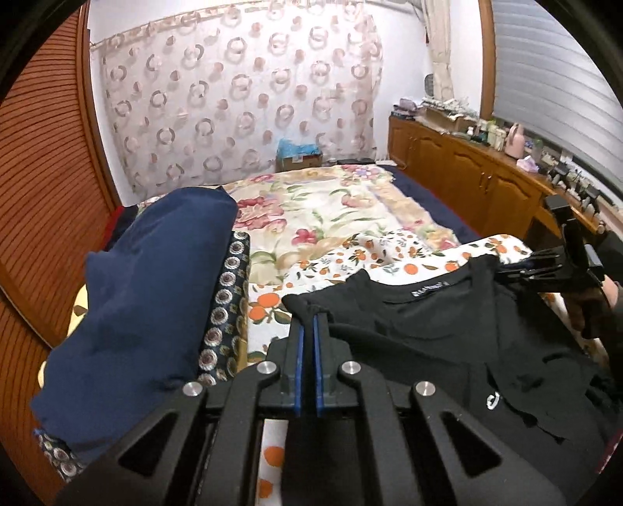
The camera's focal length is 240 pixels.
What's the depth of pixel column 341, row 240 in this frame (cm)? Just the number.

78.7

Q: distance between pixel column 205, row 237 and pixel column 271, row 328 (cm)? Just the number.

12.2

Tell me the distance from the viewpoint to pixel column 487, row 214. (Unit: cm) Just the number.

118.5

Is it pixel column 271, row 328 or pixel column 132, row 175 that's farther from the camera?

pixel column 132, row 175

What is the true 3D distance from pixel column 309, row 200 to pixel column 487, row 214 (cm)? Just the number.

112.7

